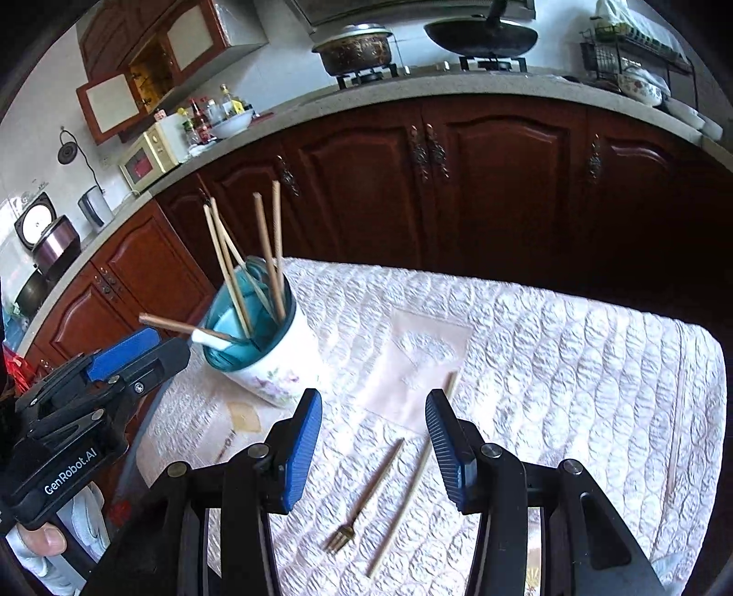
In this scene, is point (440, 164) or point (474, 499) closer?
point (474, 499)

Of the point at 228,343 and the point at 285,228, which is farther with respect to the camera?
the point at 285,228

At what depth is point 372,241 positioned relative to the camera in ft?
2.837

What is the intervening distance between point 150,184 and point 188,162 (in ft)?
2.087

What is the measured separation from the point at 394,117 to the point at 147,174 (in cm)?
137.5

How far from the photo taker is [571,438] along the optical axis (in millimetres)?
216

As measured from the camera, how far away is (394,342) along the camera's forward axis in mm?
345

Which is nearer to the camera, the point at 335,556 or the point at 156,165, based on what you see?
the point at 335,556

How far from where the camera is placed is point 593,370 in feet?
0.762

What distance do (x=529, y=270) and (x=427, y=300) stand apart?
0.600m

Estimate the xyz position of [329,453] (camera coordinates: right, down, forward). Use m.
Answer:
(-0.043, 0.137, 0.282)

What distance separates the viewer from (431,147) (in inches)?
22.31

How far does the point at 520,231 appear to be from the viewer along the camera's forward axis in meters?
0.661

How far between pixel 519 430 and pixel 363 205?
71.3 cm

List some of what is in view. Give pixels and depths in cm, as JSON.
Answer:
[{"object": "single chopstick", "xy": [409, 494], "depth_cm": 23.4}, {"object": "wood-handled utensil", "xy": [183, 326], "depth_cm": 25.2}, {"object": "quilted table cloth", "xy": [549, 367], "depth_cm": 25.9}, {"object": "small fork", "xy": [366, 494], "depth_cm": 24.4}]

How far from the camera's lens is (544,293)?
27.9 cm

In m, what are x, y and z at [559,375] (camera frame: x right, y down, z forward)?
(0.206, 0.053, 0.252)

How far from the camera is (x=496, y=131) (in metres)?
0.479
